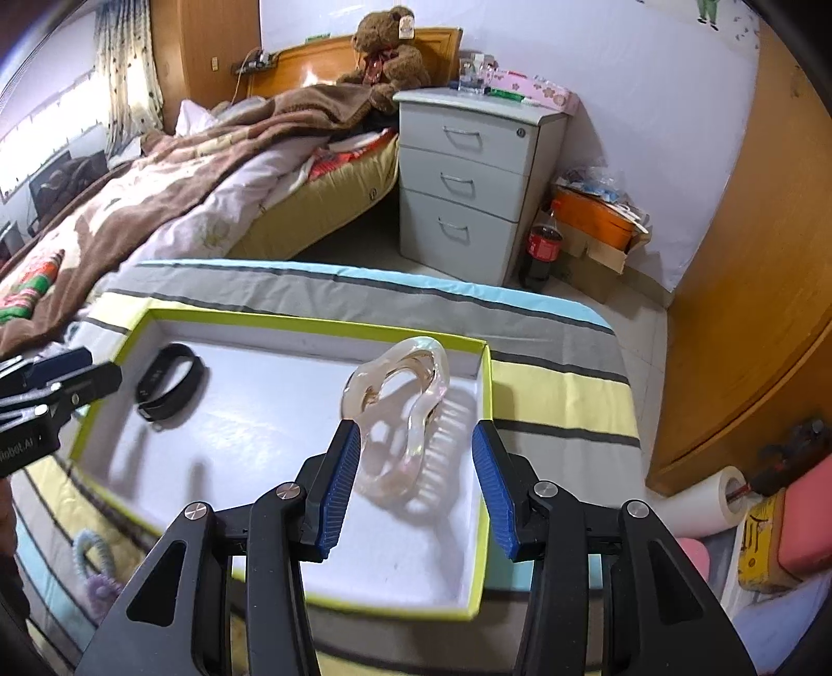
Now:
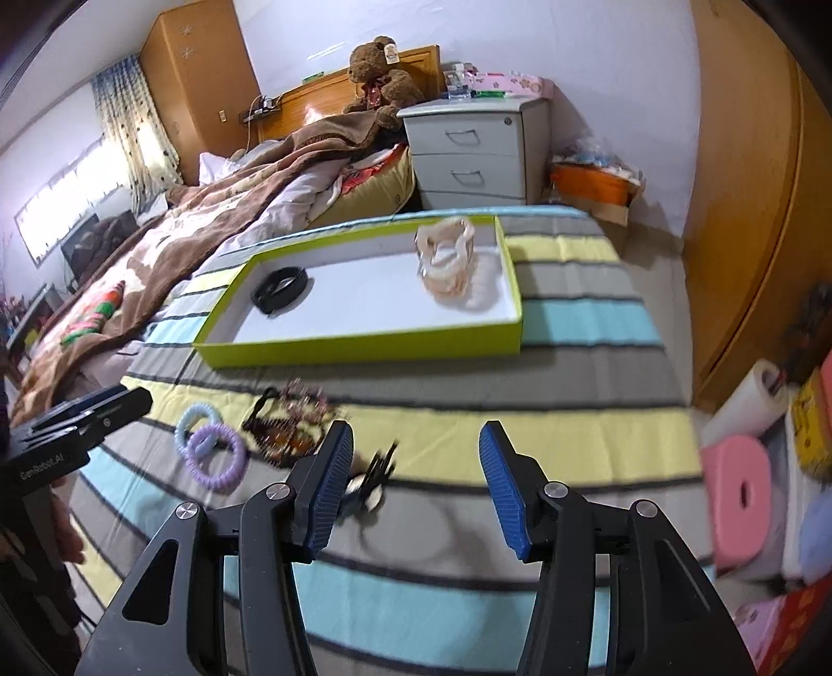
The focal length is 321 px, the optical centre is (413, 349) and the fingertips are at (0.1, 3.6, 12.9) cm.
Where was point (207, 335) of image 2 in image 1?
[84, 448]
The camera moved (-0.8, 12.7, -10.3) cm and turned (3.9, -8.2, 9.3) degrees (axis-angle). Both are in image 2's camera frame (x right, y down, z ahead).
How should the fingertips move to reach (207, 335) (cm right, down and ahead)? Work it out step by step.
Same point in image 1: (84, 448)
Lens distortion: too large to triangulate
Depth: about 26.2 cm
Right of the camera: about -19.8 cm
Down from the camera: about -1.3 cm
Offset = (right, down, depth) - fingertips = (-19.8, -1.3, 26.2) - (0.1, 3.6, 12.9) = (-19.9, -4.9, 13.3) cm
If I closed now, would that point be between the fingertips? no
